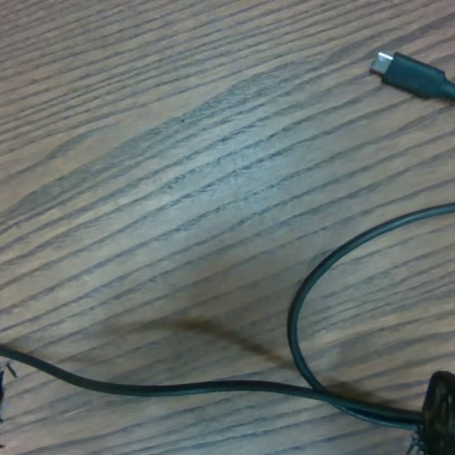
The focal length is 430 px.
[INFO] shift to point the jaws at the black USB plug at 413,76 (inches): 3.3 right, 2.2 up
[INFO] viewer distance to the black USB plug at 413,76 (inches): 7.3
